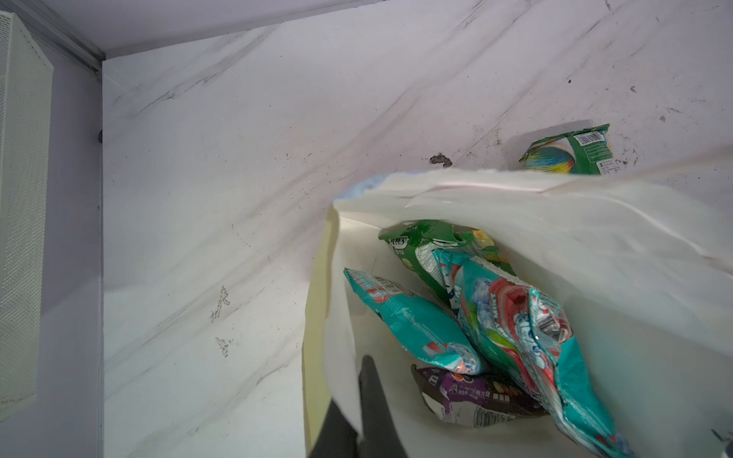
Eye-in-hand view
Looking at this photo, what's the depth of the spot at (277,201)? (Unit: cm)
38.7 centimetres.

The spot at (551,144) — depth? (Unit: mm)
345 millimetres.

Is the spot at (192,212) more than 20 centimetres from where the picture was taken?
Yes.

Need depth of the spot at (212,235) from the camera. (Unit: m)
0.385 metres.

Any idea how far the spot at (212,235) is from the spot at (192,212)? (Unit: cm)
4.8 centimetres.

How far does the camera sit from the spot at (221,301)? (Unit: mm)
369 millimetres.

